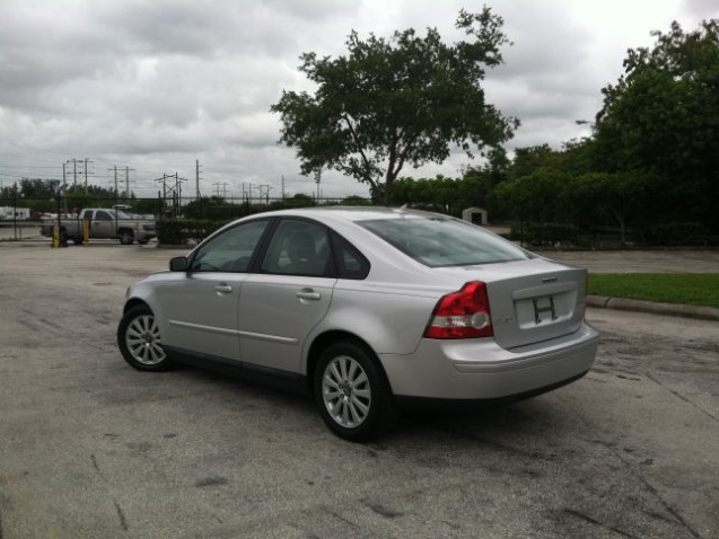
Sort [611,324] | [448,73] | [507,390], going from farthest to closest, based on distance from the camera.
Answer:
[448,73], [611,324], [507,390]

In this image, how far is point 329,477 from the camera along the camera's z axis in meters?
3.82

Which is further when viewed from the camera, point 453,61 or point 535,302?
point 453,61

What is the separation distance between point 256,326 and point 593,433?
242cm

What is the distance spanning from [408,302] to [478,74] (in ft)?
109

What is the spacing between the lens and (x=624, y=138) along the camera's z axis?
30.5 meters

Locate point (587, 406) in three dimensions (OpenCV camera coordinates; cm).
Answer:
(171, 103, 516)

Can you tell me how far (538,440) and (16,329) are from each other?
671 cm

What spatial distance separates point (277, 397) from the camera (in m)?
5.43

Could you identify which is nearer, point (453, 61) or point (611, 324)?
point (611, 324)

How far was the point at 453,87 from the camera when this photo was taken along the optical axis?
32941 millimetres

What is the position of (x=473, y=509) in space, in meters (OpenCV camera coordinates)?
(0.56, 1.18, 3.40)

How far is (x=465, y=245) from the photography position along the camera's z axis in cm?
487

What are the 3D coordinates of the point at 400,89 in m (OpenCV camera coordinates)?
(1.89, -8.39, 32.10)

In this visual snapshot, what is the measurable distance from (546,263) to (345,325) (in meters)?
1.51

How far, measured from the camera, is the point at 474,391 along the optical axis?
3969mm

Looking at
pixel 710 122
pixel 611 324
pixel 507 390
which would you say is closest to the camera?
pixel 507 390

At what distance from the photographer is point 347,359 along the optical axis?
4398 mm

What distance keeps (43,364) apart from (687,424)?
5.54m

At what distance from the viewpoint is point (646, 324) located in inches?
356

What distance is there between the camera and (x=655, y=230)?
27.6 metres

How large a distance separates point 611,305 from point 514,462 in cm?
717
